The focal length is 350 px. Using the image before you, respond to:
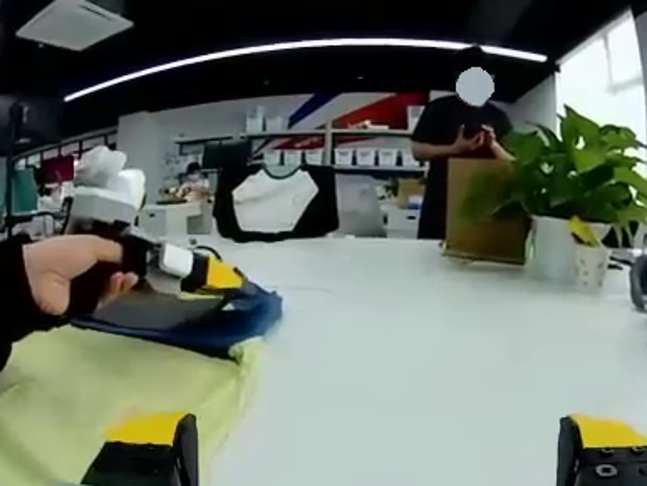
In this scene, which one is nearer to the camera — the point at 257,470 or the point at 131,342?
the point at 257,470

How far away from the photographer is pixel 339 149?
5.098 meters

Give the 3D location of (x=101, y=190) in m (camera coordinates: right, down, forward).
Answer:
(-0.197, -0.048, 0.265)

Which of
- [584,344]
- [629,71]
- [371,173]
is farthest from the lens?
[371,173]

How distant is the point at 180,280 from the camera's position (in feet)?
0.988

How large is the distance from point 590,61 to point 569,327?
3.677 m

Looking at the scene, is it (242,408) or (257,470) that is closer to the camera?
(257,470)

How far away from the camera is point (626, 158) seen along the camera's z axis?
0.454 metres

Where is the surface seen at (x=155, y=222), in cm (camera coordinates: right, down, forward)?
(-176.0, -23.0, 339.0)

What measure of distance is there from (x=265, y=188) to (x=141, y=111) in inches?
231.61

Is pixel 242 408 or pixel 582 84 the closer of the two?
pixel 242 408

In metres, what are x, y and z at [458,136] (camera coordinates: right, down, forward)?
(0.611, -0.504, 1.508)

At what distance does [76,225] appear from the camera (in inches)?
10.26

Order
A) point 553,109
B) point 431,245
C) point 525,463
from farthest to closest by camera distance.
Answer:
point 553,109 → point 431,245 → point 525,463

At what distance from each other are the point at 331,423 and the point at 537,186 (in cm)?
61.6

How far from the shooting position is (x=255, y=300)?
1.494ft

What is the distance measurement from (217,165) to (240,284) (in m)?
3.879

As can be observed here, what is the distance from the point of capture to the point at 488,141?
4.688 ft

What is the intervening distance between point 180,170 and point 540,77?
568.8 cm

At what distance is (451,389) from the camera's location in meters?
0.263

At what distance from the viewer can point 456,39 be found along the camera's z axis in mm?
3354

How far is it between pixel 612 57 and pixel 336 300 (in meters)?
3.455

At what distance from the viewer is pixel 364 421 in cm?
23.0
